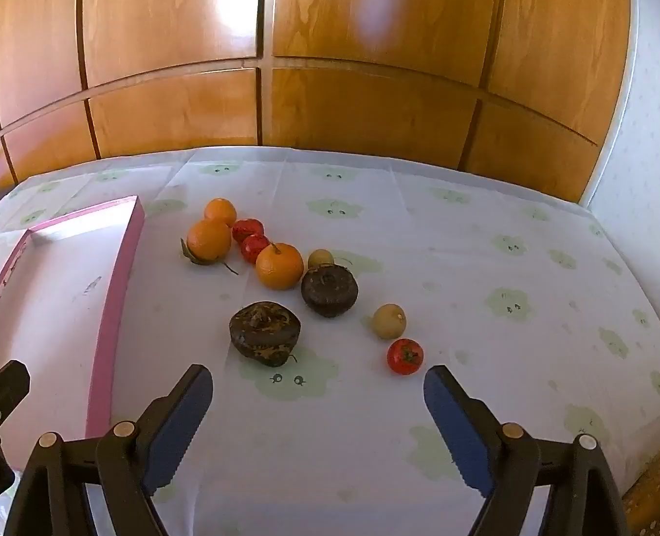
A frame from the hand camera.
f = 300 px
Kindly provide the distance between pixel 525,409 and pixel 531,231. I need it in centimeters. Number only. 31.8
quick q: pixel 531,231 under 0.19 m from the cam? no
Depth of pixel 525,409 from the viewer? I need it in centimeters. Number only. 18.6
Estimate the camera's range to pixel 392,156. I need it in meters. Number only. 0.530
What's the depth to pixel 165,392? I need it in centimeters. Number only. 16.9
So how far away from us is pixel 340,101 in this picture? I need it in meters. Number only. 0.460
